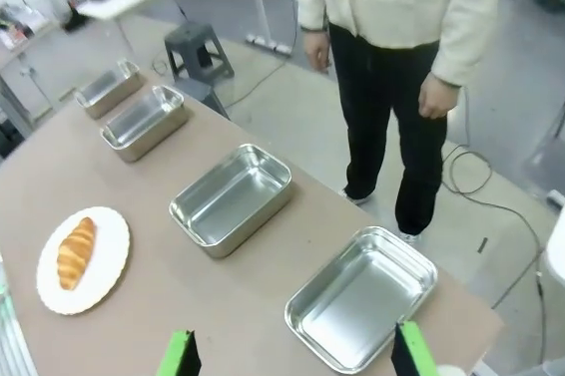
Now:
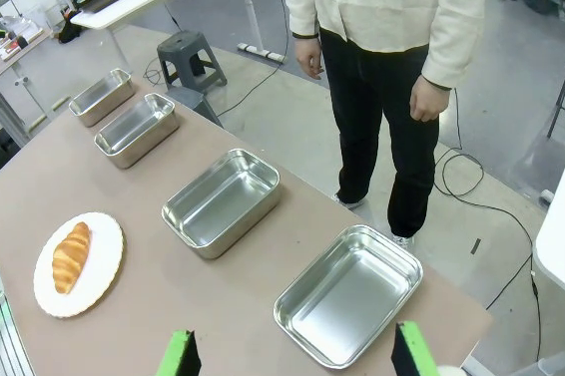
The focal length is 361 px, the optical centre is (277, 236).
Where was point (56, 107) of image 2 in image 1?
[62, 97]
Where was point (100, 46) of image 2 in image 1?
[107, 36]
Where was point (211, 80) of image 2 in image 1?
[218, 71]
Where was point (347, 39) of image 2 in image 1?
[357, 34]
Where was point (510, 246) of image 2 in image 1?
[517, 246]
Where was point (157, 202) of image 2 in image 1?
[164, 198]
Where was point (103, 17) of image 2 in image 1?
[110, 7]
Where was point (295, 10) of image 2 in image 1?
[304, 3]
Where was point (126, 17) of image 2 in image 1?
[133, 8]
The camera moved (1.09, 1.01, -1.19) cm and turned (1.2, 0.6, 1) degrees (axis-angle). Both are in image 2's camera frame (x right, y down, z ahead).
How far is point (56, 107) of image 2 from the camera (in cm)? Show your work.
Same point in image 1: (62, 97)
Lens distortion: too large to triangulate
Depth by eye: about 266.1 cm
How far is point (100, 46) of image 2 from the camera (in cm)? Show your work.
Same point in image 1: (107, 36)
Lens distortion: too large to triangulate
Depth by eye: about 321.9 cm
